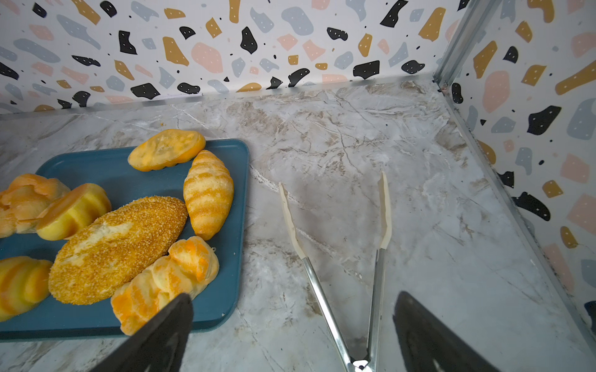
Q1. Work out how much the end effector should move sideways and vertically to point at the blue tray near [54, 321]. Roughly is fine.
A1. 296 mm left, 174 mm down.

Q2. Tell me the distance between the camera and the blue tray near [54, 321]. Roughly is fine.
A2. Roughly 261 mm.

